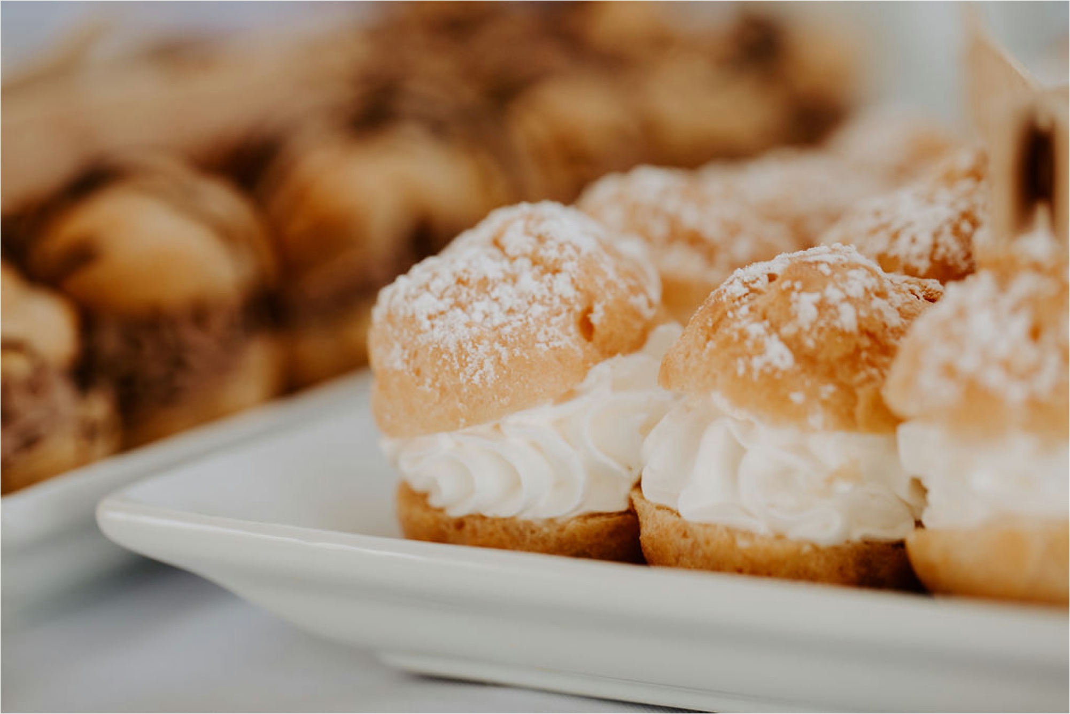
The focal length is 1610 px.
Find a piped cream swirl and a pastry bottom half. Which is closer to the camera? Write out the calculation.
Piped cream swirl: pixel (549, 447), depth ≈ 28.4 cm
Pastry bottom half: pixel (766, 552), depth ≈ 25.7 cm
Compare the depths: 25.7 < 28.4
Closer to the camera: pastry bottom half
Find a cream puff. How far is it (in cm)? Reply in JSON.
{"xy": [520, 386], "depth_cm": 27.9}
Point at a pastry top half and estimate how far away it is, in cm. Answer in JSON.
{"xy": [507, 318], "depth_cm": 28.1}
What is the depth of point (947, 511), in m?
0.242
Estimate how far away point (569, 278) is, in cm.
28.6
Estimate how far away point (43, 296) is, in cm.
36.1
